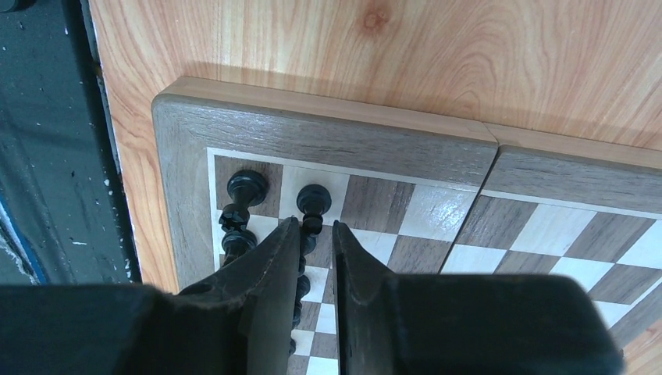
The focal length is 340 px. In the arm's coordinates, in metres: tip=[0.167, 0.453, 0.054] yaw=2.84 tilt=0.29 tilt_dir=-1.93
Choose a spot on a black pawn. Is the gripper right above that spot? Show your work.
Black pawn: pixel (313, 205)
Spot straight below the gripper: (314, 226)
Offset right in the image ≈ -0.001 m
Offset up in the image ≈ 0.006 m
Image right, in the arm's axes = (cos(yaw), sin(yaw)) = (cos(2.84), sin(2.84)) = (-0.955, 0.297)
Image up, in the arm's axes = (-sin(yaw), cos(yaw)) = (-0.297, -0.955)
Move = offset right * image right + offset up * image up = -0.001 * (-0.955, 0.297) + 0.006 * (-0.297, -0.955) = (-0.001, -0.006) m
New position = tip + move = (0.167, 0.453) + (-0.001, -0.006) = (0.166, 0.447) m
Distance to move = sqrt((-0.001)^2 + (-0.006)^2) = 0.006 m
Lined up (within 0.02 m)? 0.006 < 0.02, so yes
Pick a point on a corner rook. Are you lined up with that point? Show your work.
Corner rook: pixel (246, 187)
Spot straight below the gripper: (314, 226)
Offset right in the image ≈ -0.029 m
Offset up in the image ≈ 0.017 m
Image right, in the arm's axes = (cos(yaw), sin(yaw)) = (cos(2.84), sin(2.84)) = (-0.955, 0.297)
Image up, in the arm's axes = (-sin(yaw), cos(yaw)) = (-0.297, -0.955)
Move = offset right * image right + offset up * image up = -0.029 * (-0.955, 0.297) + 0.017 * (-0.297, -0.955) = (0.023, -0.025) m
New position = tip + move = (0.167, 0.453) + (0.023, -0.025) = (0.190, 0.428) m
Distance to move = sqrt(0.023^2 + (-0.025)^2) = 0.034 m
Lined up (within 0.02 m)? 0.034 >= 0.02, so no
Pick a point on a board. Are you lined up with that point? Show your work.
Board: pixel (328, 137)
Spot straight below the gripper: (314, 226)
Offset right in the image ≈ 0.006 m
Offset up in the image ≈ 0.038 m
Image right, in the arm's axes = (cos(yaw), sin(yaw)) = (cos(2.84), sin(2.84)) = (-0.955, 0.297)
Image up, in the arm's axes = (-sin(yaw), cos(yaw)) = (-0.297, -0.955)
Move = offset right * image right + offset up * image up = 0.006 * (-0.955, 0.297) + 0.038 * (-0.297, -0.955) = (-0.017, -0.035) m
New position = tip + move = (0.167, 0.453) + (-0.017, -0.035) = (0.150, 0.418) m
Distance to move = sqrt((-0.017)^2 + (-0.035)^2) = 0.039 m
Lined up (within 0.02 m)? 0.039 >= 0.02, so no
